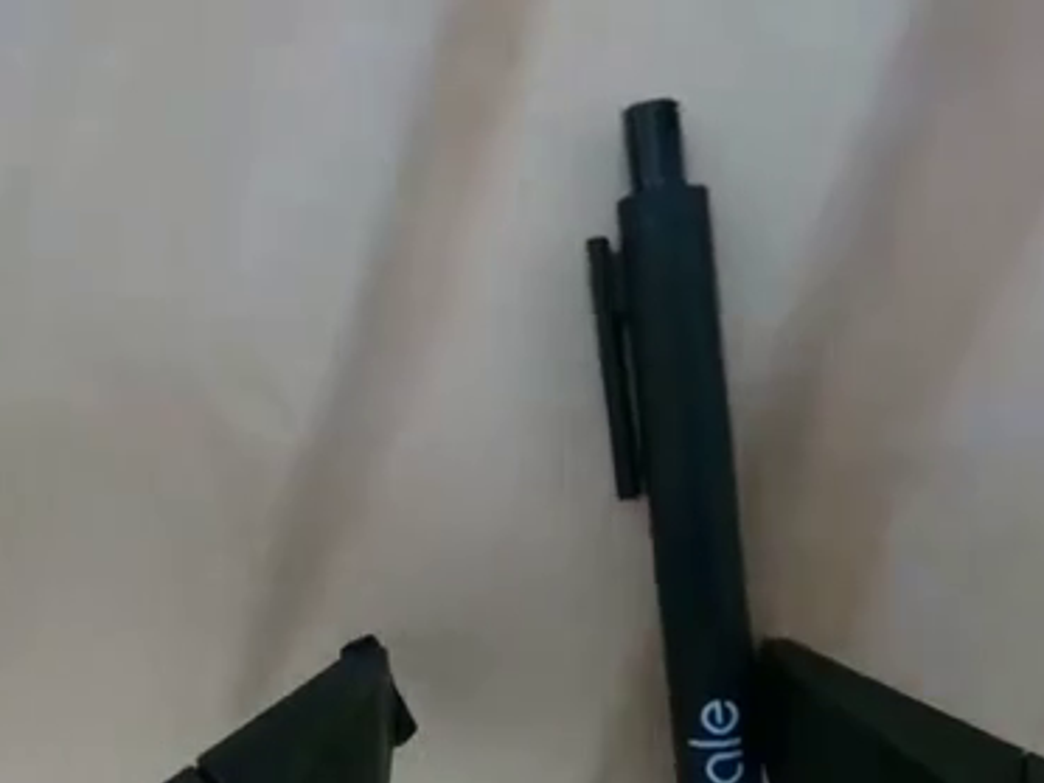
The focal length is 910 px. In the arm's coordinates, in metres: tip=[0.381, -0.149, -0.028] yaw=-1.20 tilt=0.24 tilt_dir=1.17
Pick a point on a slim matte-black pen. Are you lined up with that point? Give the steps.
Slim matte-black pen: pixel (703, 587)
Where the gripper would land: (566, 671)
Offset right in the image ≈ 0.015 m
Offset up in the image ≈ 0.013 m
Image right, in the arm's axes = (cos(yaw), sin(yaw)) = (cos(-1.20), sin(-1.20)) = (0.362, -0.932)
Image up, in the arm's axes = (-sin(yaw), cos(yaw)) = (0.932, 0.362)
Move = offset right × image right + offset up × image up = 0.015 × (0.362, -0.932) + 0.013 × (0.932, 0.362) = (0.018, -0.009) m
New position = tip + move = (0.381, -0.149) + (0.018, -0.009) = (0.399, -0.158) m
Length of the move = √(0.018² + (-0.009)²) = 0.02012 m
Lined up (within 0.02 m)? 0.02012 ≥ 0.02, so no
